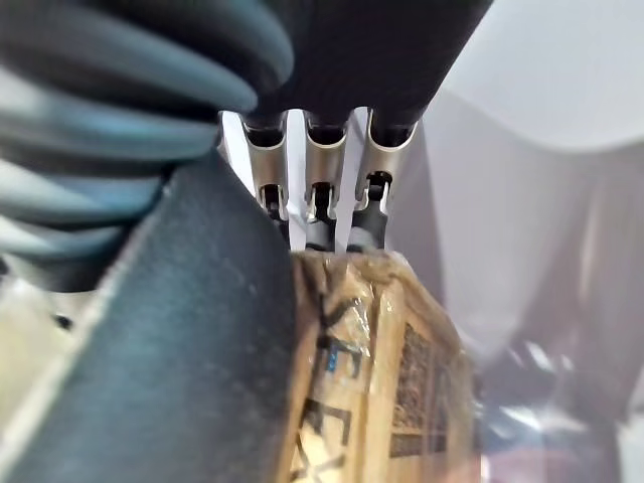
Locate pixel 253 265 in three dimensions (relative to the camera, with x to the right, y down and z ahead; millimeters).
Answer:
(-13, 2, 77)

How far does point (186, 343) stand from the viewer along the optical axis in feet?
0.198

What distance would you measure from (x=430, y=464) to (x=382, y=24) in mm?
120

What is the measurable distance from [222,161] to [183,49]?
0.088 ft

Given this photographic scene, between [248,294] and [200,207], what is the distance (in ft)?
0.078

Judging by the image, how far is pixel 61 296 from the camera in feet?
0.200

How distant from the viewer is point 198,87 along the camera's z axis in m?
0.050

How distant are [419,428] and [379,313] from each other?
41 mm

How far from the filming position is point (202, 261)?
64 mm

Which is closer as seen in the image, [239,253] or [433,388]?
[239,253]

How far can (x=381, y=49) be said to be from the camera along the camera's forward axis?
0.214 feet

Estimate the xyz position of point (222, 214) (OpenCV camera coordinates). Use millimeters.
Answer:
(-18, -9, 67)

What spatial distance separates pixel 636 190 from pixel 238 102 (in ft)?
0.660

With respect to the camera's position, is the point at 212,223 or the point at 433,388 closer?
the point at 212,223

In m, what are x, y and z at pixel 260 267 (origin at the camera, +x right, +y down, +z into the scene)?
(-0.012, 0.003, 0.079)

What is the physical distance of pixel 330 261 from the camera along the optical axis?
9.0cm

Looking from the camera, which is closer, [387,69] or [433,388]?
[387,69]

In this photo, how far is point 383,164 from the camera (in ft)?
0.386

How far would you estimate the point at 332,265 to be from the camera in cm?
8.9

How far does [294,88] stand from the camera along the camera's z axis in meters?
0.075

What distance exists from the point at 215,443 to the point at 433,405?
0.074 metres
